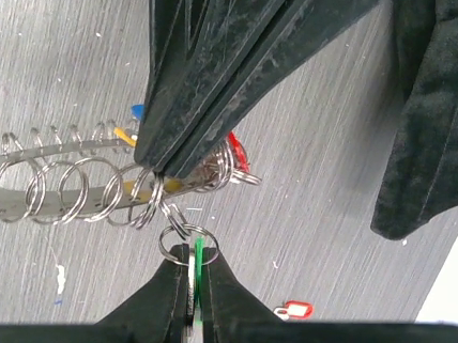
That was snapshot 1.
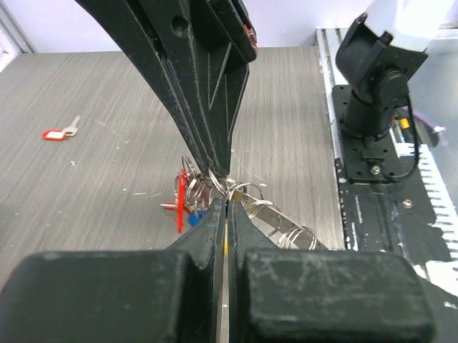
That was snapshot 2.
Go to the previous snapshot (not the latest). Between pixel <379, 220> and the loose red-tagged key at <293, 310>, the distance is 18.7 centimeters.
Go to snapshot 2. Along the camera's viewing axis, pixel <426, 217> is 32.7 centimeters out.
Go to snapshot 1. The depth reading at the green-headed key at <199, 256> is 12.1 centimeters.
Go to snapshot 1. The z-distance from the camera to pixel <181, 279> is 10.8 centimeters.
